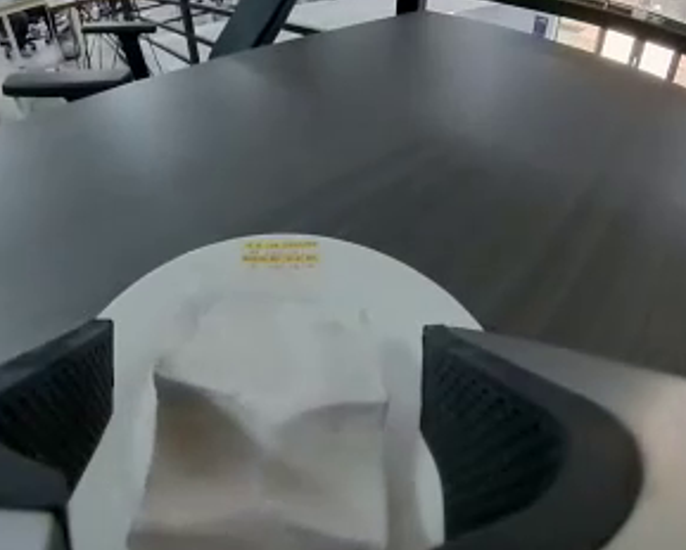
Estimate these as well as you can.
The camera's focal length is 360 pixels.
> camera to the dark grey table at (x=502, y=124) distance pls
around 26.2 centimetres
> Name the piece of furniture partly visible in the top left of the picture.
A chair with black armrests
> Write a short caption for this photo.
Gripper over a round white object on a dark table
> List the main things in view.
Gripper jaws, round white object, crumpled white item, dark table, chair
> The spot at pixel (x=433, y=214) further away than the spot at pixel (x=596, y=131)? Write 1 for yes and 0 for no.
0
